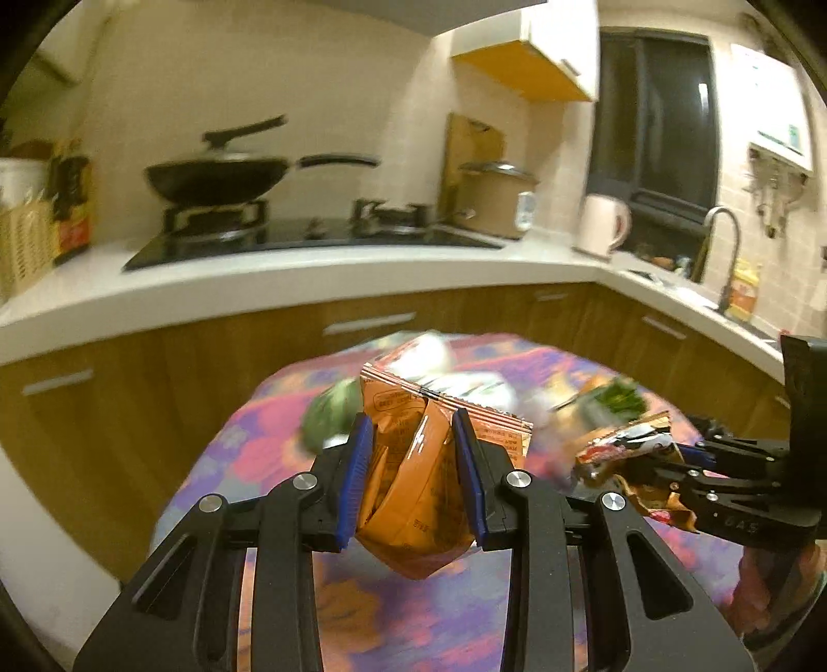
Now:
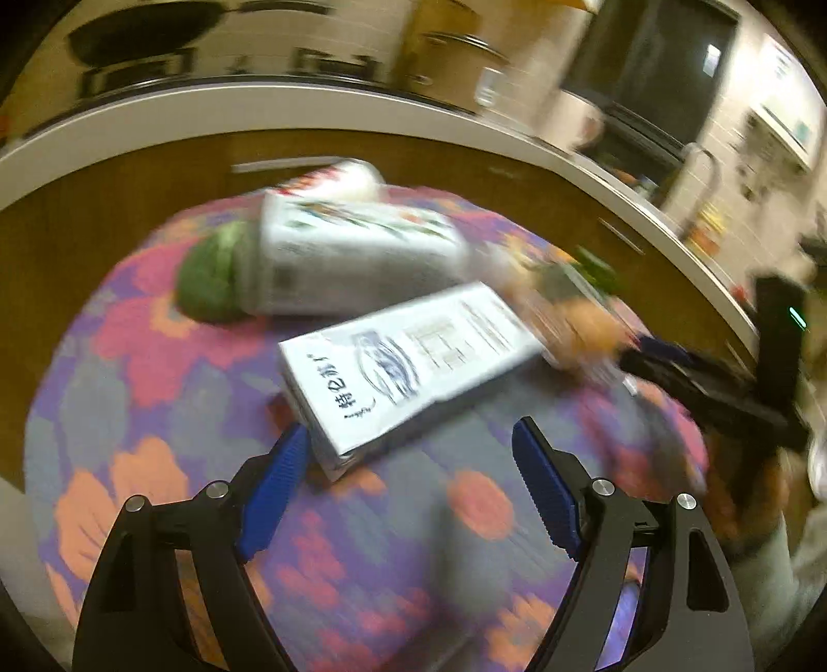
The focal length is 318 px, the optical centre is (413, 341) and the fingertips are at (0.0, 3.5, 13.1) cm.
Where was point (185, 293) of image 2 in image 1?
[311, 439]
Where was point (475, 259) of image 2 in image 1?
[523, 412]
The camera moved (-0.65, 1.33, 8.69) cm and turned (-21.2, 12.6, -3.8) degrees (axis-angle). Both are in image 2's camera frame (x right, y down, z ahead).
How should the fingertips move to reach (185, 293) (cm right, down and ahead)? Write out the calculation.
Same point in image 1: (311, 439)
Lens distortion: too large to triangulate
Estimated depth ≈ 16.4 cm
Right of the camera ≈ -14.7 cm
Down from the camera ≈ -3.1 cm
From the fingertips = (right, down, depth) - fingertips = (-14.7, -3.1, 16.4) - (0.0, 3.5, 13.1) = (-14.7, -6.6, 3.3) cm
Between the fingers? no
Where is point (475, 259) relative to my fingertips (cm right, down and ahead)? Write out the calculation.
Same point in image 1: (523, 412)
Lens distortion: too large to triangulate
Estimated depth ≈ 21.4 cm
Right of the camera ≈ 4.3 cm
Down from the camera ≈ -5.8 cm
From the fingertips = (right, down, depth) - fingertips = (4.3, -5.8, 21.4) - (0.0, 3.5, 13.1) = (4.3, -9.3, 8.3) cm
Between the fingers? no
